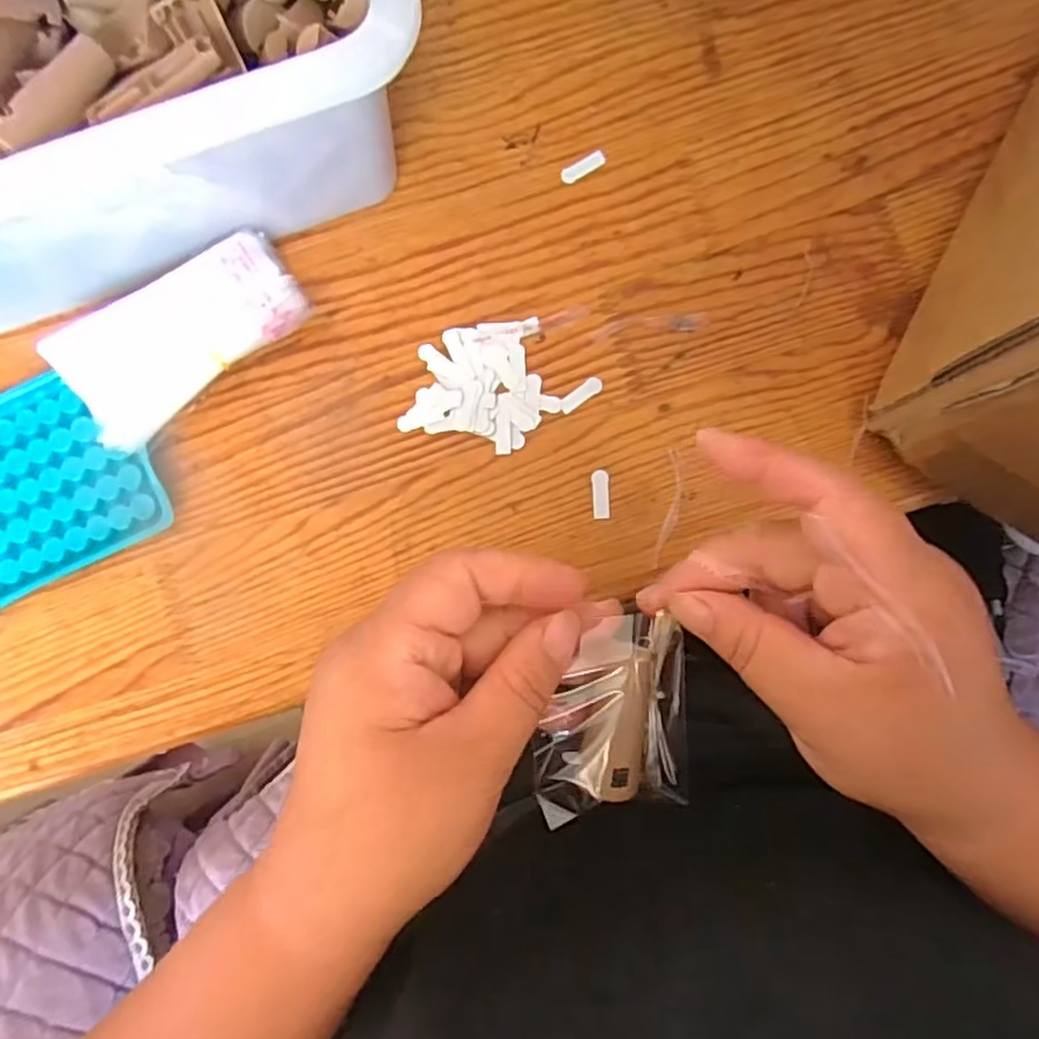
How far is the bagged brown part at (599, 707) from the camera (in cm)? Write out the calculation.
Opposite edges: (623, 612), (622, 803)
Physical size ≈ 6.5 cm
Apparent size = √((623 - 622)² + (803 - 612)²) = 191 px
Focal length ≈ 690 px
Depth = focal length × physical size / apparent size = 690 × 6.5 / 191 = 23.5 cm
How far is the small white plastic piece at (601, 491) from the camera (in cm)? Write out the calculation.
Opposite edges: (599, 469), (601, 520)
Physical size ≈ 2.4 cm
Apparent size = √((601 - 599)² + (520 - 469)²) = 51 px
Depth = focal length × physical size / apparent size = 690 × 2.4 / 51 = 32.5 cm
